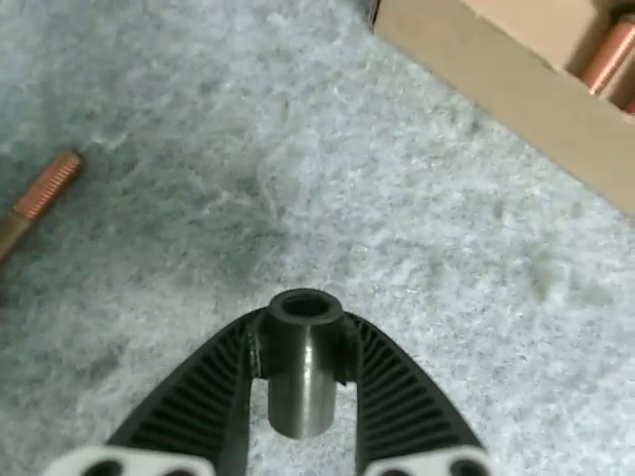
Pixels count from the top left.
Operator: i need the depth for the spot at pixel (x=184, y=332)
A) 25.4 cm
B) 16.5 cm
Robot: B) 16.5 cm
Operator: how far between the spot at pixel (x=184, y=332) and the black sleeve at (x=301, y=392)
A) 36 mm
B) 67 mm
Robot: B) 67 mm
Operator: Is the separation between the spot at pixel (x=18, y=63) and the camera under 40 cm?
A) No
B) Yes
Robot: B) Yes
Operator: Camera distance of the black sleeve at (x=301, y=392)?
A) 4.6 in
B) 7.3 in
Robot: A) 4.6 in
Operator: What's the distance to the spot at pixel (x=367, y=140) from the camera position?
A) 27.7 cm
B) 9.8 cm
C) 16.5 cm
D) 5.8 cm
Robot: C) 16.5 cm
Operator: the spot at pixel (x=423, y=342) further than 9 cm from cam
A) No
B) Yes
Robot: B) Yes
